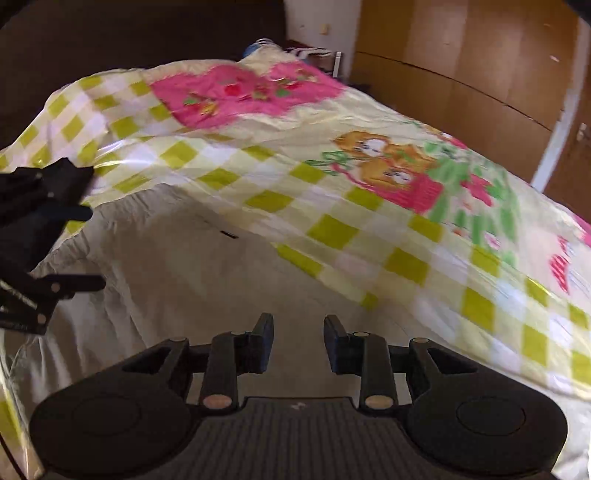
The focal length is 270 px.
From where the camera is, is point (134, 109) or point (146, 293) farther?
point (134, 109)

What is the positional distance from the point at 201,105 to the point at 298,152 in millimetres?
353

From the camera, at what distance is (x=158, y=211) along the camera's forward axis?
353 mm

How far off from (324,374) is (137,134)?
24.44 inches

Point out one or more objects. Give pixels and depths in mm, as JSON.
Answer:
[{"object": "bedspread", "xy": [369, 206], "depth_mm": 421}, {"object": "checked quilt", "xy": [407, 206], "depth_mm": 440}, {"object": "pale pants", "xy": [177, 281], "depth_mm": 274}]

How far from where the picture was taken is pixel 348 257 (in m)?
0.33

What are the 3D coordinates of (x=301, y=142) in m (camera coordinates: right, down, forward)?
(0.008, -0.259, 0.591)

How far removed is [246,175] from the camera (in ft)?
1.50

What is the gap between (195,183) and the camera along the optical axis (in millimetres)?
425

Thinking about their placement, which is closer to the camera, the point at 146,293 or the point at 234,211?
the point at 146,293

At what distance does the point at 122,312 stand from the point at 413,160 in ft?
2.16

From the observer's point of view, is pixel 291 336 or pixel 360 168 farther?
pixel 360 168

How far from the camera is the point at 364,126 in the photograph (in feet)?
2.40

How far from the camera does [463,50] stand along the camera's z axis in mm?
1250

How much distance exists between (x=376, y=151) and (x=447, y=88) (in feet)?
5.25

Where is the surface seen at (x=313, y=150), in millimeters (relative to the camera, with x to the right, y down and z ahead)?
(34, -230, 567)

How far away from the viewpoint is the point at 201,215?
13.93 inches

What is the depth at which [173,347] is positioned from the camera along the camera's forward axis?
3.21 inches
